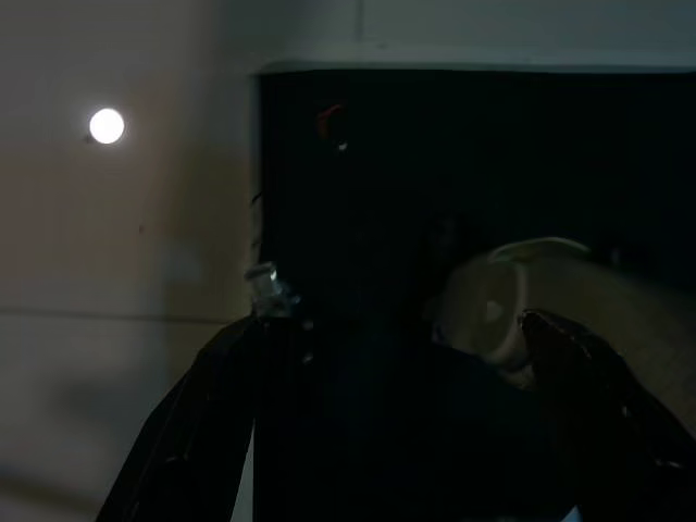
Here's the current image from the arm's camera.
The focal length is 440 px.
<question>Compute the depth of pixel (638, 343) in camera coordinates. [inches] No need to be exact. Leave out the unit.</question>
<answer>7</answer>
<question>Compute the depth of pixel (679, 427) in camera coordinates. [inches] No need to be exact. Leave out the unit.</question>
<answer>3</answer>
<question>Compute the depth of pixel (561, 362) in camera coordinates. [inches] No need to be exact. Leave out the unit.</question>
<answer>4</answer>
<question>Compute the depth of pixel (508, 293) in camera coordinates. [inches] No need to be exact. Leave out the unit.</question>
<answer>9</answer>
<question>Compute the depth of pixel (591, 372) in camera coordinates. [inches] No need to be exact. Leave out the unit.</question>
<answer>3</answer>
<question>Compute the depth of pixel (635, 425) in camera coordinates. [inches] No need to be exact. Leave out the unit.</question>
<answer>3</answer>
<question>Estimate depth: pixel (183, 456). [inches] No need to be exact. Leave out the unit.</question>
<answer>3</answer>
